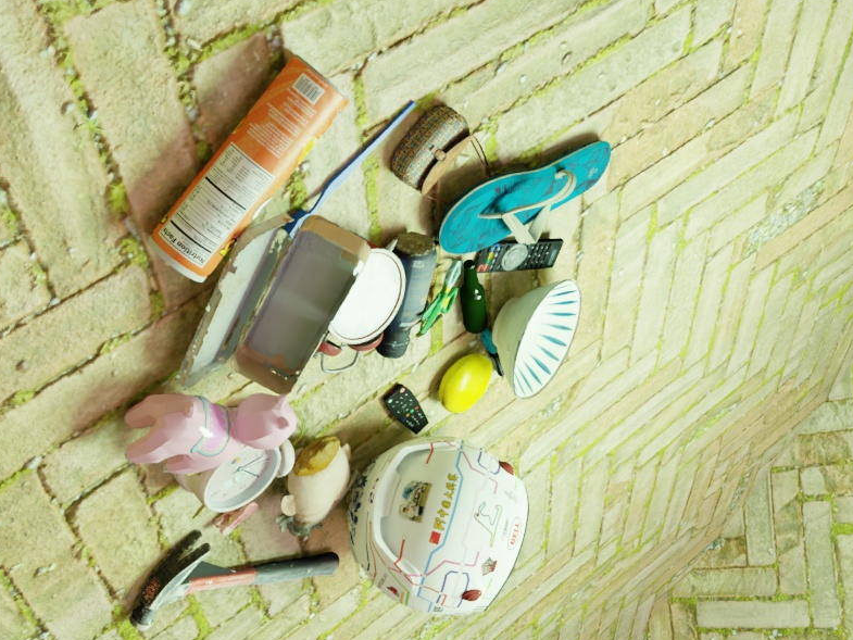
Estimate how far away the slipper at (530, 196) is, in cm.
120.6
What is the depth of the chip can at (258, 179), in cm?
88.5
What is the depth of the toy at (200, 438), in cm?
101.5
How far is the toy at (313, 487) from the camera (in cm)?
123.9
